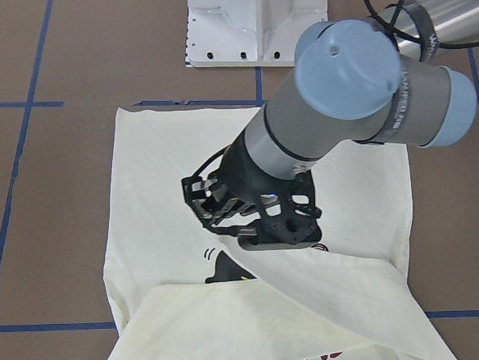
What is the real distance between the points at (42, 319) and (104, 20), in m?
0.58
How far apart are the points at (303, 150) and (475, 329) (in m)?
0.47
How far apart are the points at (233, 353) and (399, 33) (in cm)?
47.5
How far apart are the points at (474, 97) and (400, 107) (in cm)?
8.7
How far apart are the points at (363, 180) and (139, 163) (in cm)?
37.0
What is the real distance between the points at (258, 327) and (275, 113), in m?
0.40
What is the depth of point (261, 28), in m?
0.99
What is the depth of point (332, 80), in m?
0.44
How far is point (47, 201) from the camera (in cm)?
89.6
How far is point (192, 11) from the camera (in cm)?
106.2
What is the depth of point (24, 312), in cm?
81.9
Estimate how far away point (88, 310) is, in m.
0.83
